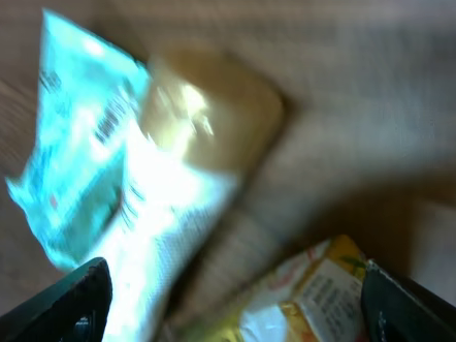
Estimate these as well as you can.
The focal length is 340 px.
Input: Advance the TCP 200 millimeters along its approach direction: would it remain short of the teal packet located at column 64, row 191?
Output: no
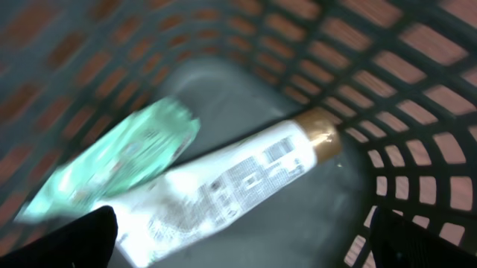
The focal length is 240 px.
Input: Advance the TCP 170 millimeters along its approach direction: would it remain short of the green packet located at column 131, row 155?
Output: no
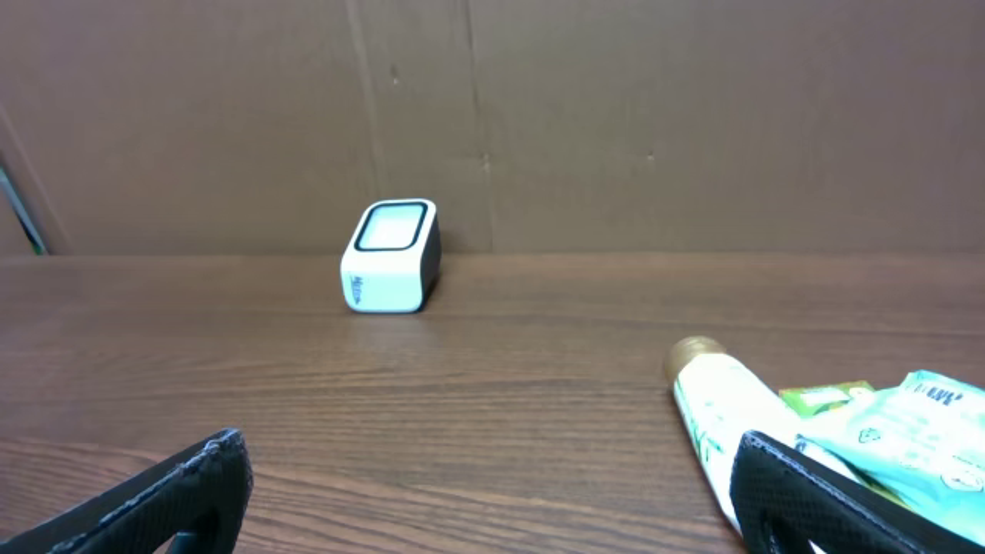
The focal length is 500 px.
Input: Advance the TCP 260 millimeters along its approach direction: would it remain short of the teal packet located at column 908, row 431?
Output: no
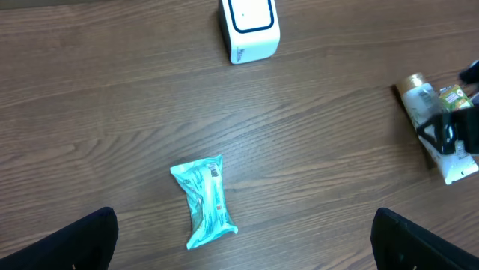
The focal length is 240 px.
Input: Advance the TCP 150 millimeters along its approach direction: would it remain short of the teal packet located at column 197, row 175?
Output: yes
